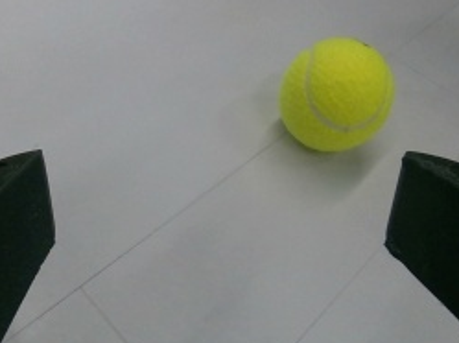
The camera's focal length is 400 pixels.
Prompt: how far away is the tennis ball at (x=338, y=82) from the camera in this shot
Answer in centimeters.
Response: Roughly 21.5 cm.

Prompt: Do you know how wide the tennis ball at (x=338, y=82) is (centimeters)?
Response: Just about 6.3 cm.

